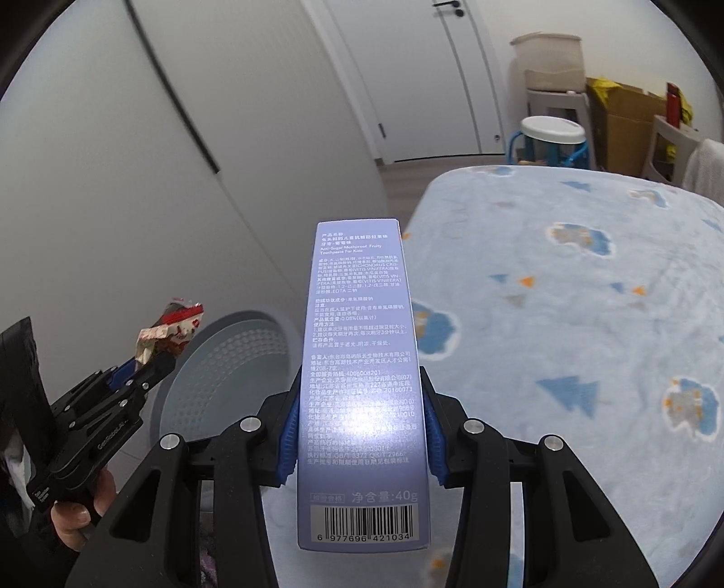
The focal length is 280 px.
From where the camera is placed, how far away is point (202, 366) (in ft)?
1.225

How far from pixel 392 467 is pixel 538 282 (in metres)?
0.240

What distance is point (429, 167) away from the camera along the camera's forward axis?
1566mm

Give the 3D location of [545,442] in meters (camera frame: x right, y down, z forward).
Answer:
(0.056, 0.042, 0.063)

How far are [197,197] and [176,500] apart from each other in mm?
500

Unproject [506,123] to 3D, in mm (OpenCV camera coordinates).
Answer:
(832, -1038, 1200)

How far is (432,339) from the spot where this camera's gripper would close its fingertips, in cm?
12.8

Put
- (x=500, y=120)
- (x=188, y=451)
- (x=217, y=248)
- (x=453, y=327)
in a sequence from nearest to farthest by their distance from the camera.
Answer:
(x=188, y=451) → (x=453, y=327) → (x=217, y=248) → (x=500, y=120)

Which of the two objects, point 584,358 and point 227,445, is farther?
point 584,358

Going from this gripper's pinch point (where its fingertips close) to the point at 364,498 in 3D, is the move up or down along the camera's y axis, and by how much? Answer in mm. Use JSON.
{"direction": "down", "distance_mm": 24}

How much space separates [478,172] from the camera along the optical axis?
16.59 inches

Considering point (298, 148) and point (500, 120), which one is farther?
point (500, 120)

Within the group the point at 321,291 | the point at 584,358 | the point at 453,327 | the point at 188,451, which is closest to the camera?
the point at 188,451

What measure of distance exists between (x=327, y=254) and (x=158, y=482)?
0.114m

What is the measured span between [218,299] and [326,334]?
0.457 m

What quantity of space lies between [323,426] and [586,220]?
377 millimetres

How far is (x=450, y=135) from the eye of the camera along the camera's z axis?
4.745 feet

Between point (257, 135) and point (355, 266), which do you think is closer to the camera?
point (355, 266)

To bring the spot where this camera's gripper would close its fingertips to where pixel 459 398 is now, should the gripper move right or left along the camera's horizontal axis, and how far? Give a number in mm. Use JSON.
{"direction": "right", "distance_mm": 74}

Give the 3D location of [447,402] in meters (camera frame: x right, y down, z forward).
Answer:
(0.030, 0.035, 0.090)

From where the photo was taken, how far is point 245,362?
411 mm

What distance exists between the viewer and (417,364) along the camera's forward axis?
0.097 metres

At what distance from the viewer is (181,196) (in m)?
0.381

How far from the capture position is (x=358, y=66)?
127.2 centimetres

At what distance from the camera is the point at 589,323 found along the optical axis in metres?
0.185

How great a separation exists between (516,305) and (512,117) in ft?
5.156

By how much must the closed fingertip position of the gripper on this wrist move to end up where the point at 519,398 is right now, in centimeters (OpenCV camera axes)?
(11.6, 3.5, 4.7)
